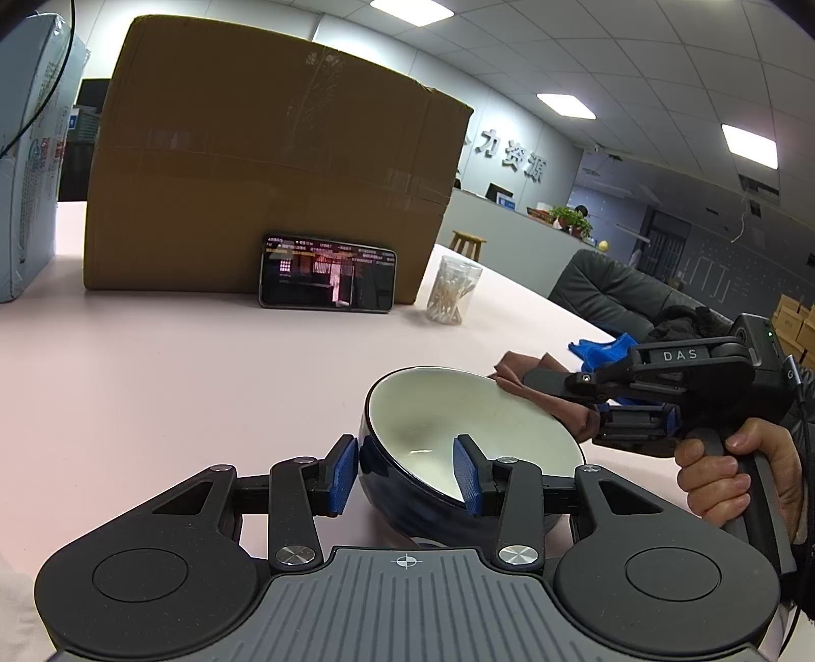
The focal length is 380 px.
With the box located at (x=233, y=134) as the destination, does the bowl located at (x=417, y=410) travel closer to the camera or farther from the camera?
=> farther
I need the brown cloth located at (x=578, y=419) at the bowl located at (x=417, y=410). Do I move it left or right in the picture?
=> left
which direction does the box located at (x=233, y=134) need to be dragged to reach the brown cloth located at (x=578, y=419), right or left?
=> right
